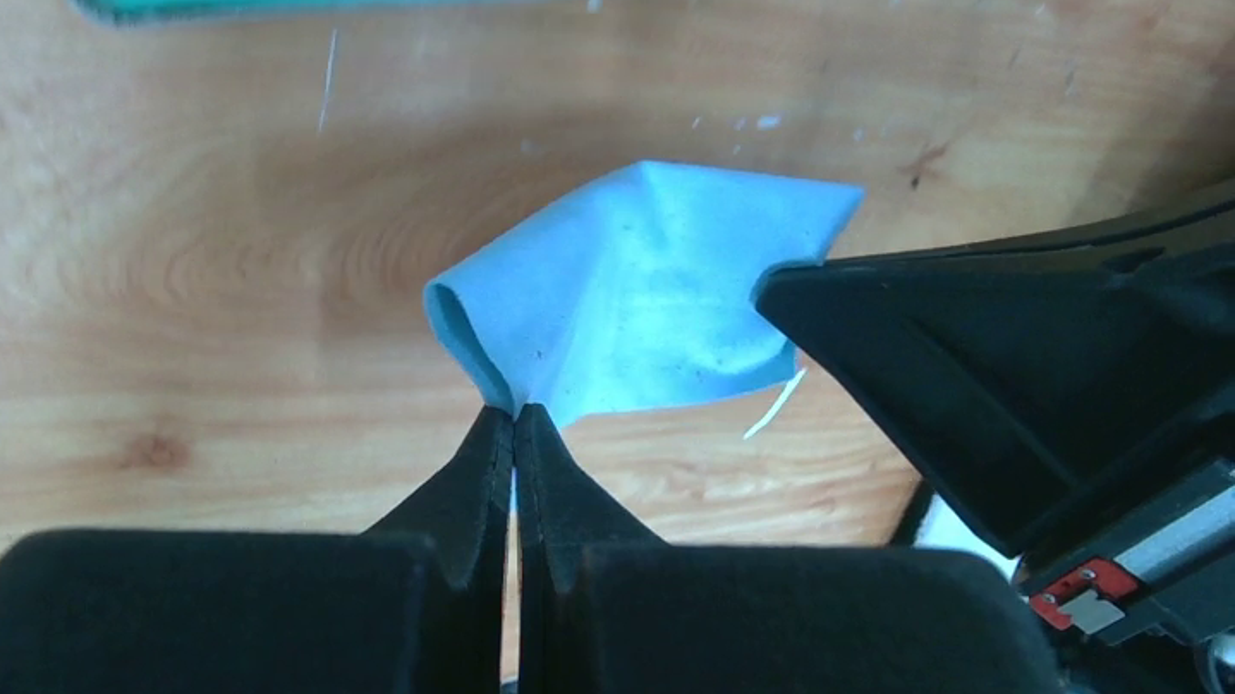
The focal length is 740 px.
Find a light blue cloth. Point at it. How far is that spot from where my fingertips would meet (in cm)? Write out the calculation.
Where the fingertips would meet: at (516, 416), depth ≈ 14.9 cm
Light blue cloth: at (595, 316), depth ≈ 16.6 cm
Forward = object depth - fingertip depth = 16.6 - 14.9 = 1.7 cm
Right of the fingertips ≈ 1.7 cm
Down from the fingertips ≈ -2.0 cm
Total distance = √(forward² + right² + down²) = √(1.7² + 1.7² + (-2.0)²) = 3.1 cm
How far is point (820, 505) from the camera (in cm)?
31.3
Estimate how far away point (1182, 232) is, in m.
0.134
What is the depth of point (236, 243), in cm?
17.9
